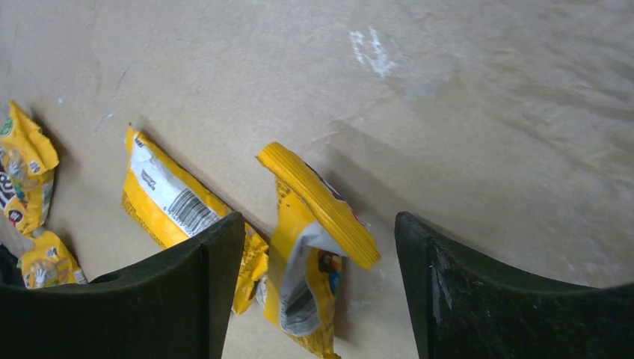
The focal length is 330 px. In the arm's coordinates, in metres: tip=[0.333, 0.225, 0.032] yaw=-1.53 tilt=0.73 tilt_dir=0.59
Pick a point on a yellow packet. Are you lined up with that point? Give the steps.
Yellow packet: at (29, 160)
Where the gripper would land if lowered vertically: (319, 217)
Offset right in the picture ≈ -0.242 m
Offset up in the picture ≈ 0.007 m
Picture right, in the arm's axes = (cos(yaw), sin(yaw)) = (cos(-1.53), sin(-1.53)) = (0.041, -0.999)
Picture up, in the arm's axes = (-sin(yaw), cos(yaw)) = (0.999, 0.041)
Move = offset right × picture right + offset up × picture up = -0.242 × (0.041, -0.999) + 0.007 × (0.999, 0.041) = (-0.003, 0.242) m
New position = tip + move = (0.333, 0.225) + (-0.003, 0.242) = (0.330, 0.467) m
Length of the move = √((-0.003)² + 0.242²) = 0.242 m
Lined up (within 0.02 m)? 0.242 ≥ 0.02, so no
